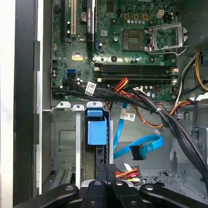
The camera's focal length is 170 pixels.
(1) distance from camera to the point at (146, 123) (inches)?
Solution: 13.2in
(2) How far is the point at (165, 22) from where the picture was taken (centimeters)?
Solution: 34.9cm
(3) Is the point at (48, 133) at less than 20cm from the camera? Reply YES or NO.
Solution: NO
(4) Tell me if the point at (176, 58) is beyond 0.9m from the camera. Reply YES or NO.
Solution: NO
